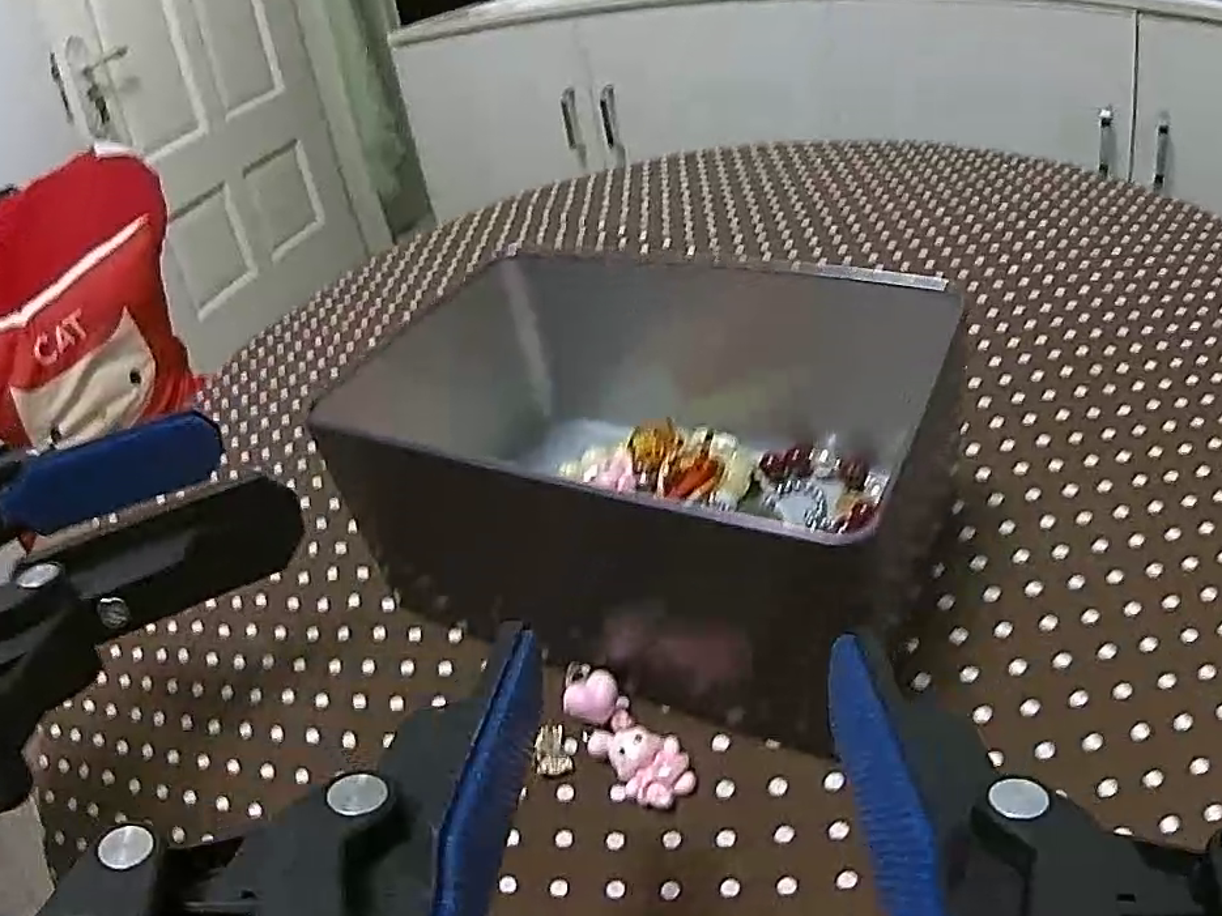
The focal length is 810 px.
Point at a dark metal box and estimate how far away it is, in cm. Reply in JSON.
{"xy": [477, 535], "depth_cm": 17.1}
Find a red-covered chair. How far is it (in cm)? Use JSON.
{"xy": [20, 326], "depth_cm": 72.4}
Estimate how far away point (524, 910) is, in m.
0.144
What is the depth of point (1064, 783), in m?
0.147
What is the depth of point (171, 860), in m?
0.063
